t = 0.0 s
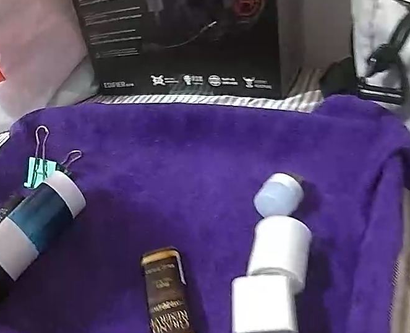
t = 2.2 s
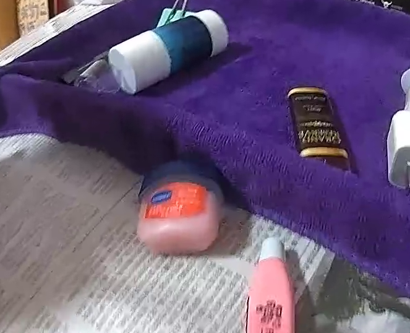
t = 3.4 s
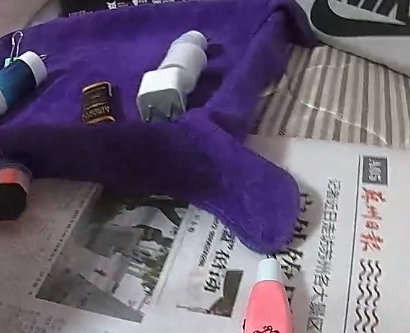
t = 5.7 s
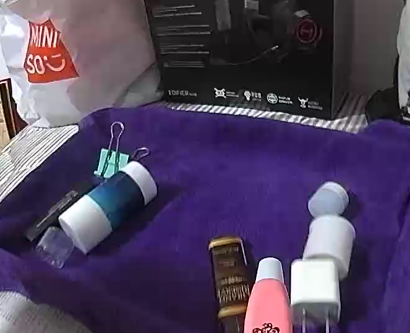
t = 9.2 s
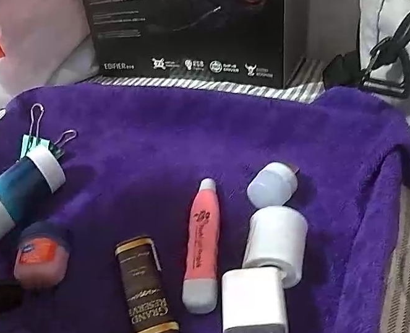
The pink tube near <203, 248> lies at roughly 19 centimeters from the camera.
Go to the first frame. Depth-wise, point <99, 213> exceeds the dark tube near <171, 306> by 8 centimeters.
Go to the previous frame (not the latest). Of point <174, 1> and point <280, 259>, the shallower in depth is point <280, 259>.
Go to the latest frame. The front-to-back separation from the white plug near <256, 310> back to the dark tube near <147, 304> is 3 centimeters.
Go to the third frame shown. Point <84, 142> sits 19 centimeters from the camera.
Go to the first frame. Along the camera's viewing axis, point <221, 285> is 20 centimeters out.
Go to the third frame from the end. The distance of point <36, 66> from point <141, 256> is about 24 centimeters.
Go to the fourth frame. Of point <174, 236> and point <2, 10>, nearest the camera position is point <174, 236>.
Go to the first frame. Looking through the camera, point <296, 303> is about 18 centimeters away.
